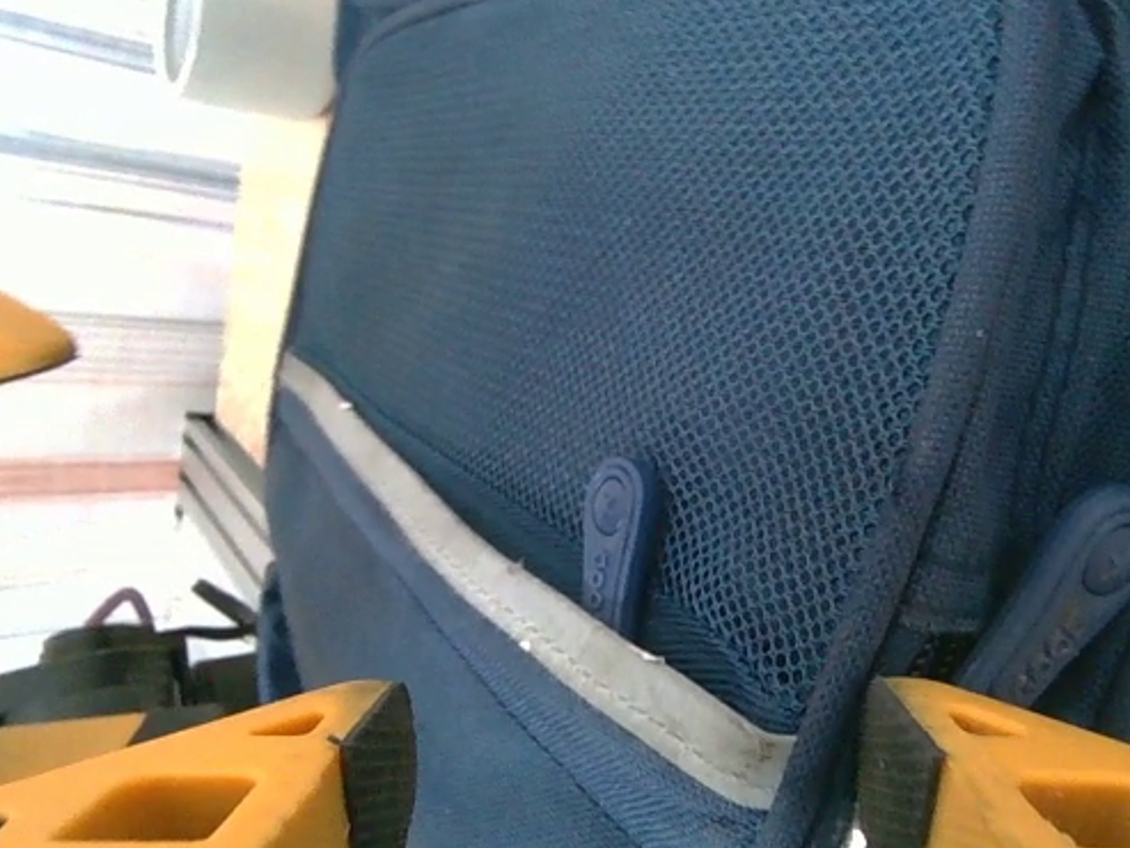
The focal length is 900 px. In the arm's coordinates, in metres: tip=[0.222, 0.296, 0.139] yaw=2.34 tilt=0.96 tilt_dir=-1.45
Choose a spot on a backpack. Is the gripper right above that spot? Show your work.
Backpack: pixel (833, 287)
Where the gripper would land: (765, 706)
Error right in the picture ≈ 0.007 m
Error up in the picture ≈ 0.049 m
Picture right, in the arm's axes = (cos(yaw), sin(yaw)) = (cos(2.34), sin(2.34)) = (-0.696, 0.718)
Picture up, in the arm's axes = (-sin(yaw), cos(yaw)) = (-0.718, -0.696)
Move = error right * picture right + error up * picture up = 0.007 * (-0.696, 0.718) + 0.049 * (-0.718, -0.696) = (-0.040, -0.029) m
Target = tip + move = (0.222, 0.296) + (-0.040, -0.029) = (0.182, 0.267) m
Length of the move = sqrt((-0.040)^2 + (-0.029)^2) = 0.049 m
Lined up (within 0.02 m)? 0.049 >= 0.02, so no
